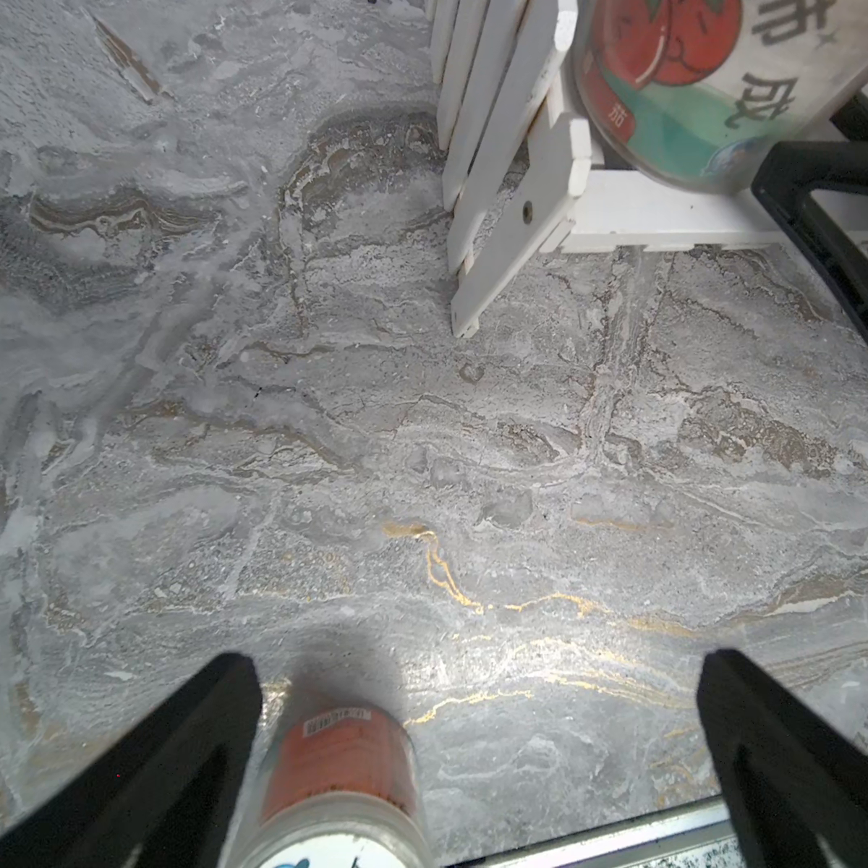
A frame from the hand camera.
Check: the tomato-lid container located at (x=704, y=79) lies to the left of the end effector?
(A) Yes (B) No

(B) No

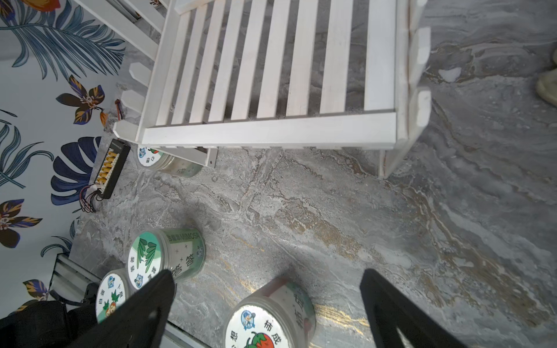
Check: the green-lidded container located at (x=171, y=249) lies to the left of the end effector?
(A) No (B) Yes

(B) Yes

